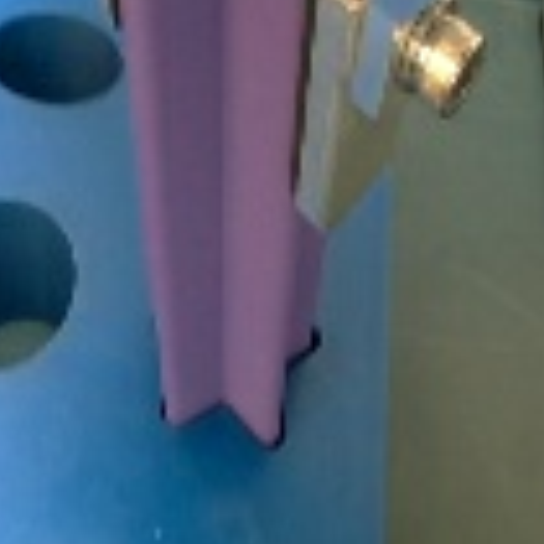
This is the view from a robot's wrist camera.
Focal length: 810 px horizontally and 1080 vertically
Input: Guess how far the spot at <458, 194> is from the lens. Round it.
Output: roughly 32 centimeters
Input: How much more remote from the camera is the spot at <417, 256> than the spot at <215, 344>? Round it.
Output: roughly 12 centimeters
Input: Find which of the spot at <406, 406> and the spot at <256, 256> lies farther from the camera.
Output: the spot at <406, 406>
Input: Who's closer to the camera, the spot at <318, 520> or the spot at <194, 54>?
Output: the spot at <194, 54>
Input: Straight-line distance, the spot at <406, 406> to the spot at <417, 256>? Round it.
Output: roughly 5 centimeters
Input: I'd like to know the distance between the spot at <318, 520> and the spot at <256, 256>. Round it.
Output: roughly 6 centimeters
